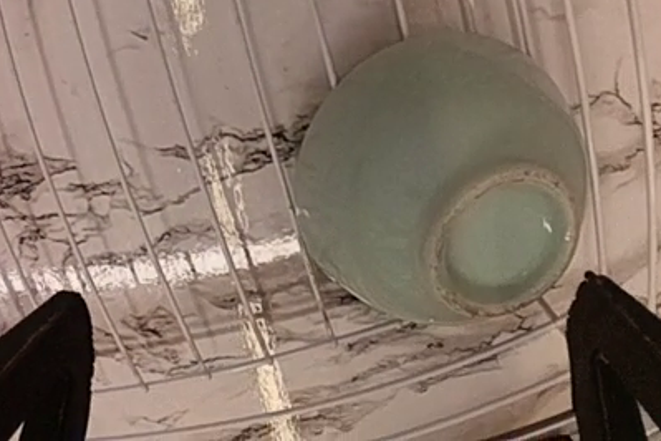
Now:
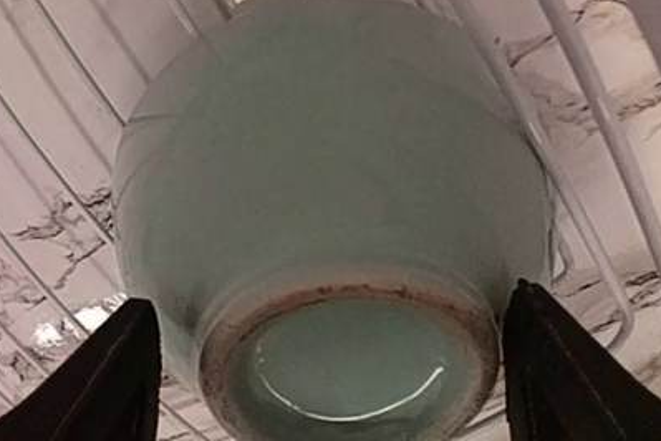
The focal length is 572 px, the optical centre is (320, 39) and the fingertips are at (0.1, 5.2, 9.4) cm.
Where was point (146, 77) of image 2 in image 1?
[330, 57]
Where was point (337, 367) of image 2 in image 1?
[495, 244]
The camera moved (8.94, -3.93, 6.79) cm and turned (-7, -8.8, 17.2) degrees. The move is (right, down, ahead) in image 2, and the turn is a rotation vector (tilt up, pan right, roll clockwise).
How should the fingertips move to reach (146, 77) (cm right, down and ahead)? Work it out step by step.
In image 1: (330, 57)
Lens distortion: small
Corrected for the turn = (330, 57) rotated by (7, 8.8, -17.2) degrees = (412, -30)
Parallax in x = 412 - 146 = 266 px
Pixels from centre = 412 - 320 = 92 px
Depth = (focal length × move right - pixels from centre × move ahead) / parallax = (572 × 8.94 - 92 × 6.79) / 266 = (5113.68 - 624.68) / 266 = 4489 / 266 = 16.9 cm
Right of the camera ≈ -5.3 cm
Down from the camera ≈ 1.1 cm
From the fingertips = (right, down, depth) - fingertips = (-5.3, 1.1, 16.9) - (0.1, 5.2, 9.4) = (-5.4, -4.1, 7.5) cm
Between the fingers? no
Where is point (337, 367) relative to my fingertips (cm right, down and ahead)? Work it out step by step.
In image 1: (495, 244)
Lens distortion: too large to triangulate
Depth ≈ 9.0 cm
Right of the camera ≈ 0.3 cm
Down from the camera ≈ 5.8 cm
From the fingertips = (right, down, depth) - fingertips = (0.3, 5.8, 9.0) - (0.1, 5.2, 9.4) = (0.2, 0.6, -0.4) cm
Between the fingers? yes
